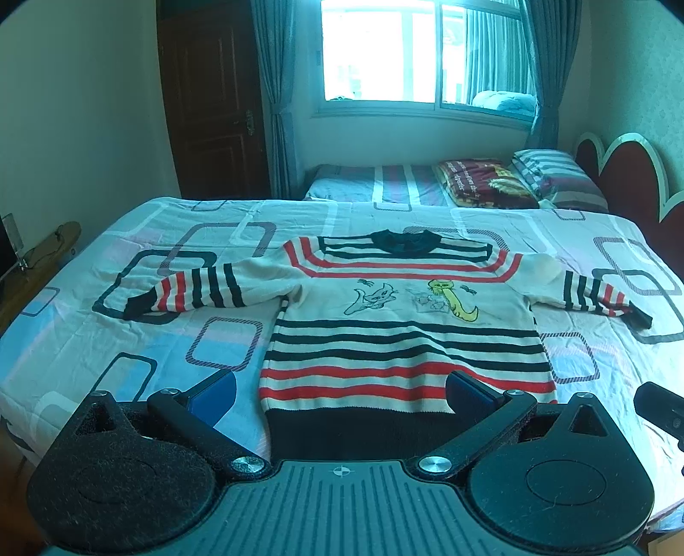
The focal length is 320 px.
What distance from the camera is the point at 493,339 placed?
46.1 centimetres

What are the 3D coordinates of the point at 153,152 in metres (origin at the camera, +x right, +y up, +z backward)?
(-1.461, 1.118, -1.972)

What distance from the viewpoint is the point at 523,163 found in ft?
5.524

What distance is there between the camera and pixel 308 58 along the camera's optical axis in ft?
5.615

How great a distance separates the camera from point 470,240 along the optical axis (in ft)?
2.293

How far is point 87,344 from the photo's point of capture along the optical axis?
464 millimetres

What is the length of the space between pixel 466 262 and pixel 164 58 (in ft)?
8.514

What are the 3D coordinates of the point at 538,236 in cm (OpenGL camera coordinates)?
(52.0, 16.1, -72.6)

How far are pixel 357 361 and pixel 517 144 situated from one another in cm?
226.3

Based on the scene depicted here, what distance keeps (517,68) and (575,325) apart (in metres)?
3.488

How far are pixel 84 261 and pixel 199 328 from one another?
0.491m

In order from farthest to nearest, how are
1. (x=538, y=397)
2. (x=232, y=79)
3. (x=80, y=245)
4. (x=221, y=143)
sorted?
(x=221, y=143), (x=232, y=79), (x=80, y=245), (x=538, y=397)

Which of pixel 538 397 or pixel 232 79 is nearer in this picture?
pixel 538 397

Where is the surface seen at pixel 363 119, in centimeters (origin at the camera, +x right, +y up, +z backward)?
(14.0, 121.4, -194.6)

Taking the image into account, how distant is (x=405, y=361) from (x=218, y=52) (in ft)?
7.896

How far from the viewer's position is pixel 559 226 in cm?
75.3

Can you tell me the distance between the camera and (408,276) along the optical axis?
0.598 metres

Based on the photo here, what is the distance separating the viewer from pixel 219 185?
91.37 inches

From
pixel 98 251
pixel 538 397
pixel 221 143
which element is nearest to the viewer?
pixel 538 397

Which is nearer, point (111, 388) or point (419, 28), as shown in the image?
point (111, 388)

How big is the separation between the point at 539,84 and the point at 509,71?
4.684ft

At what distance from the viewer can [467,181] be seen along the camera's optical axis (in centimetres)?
155.4

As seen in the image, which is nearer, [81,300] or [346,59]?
[81,300]
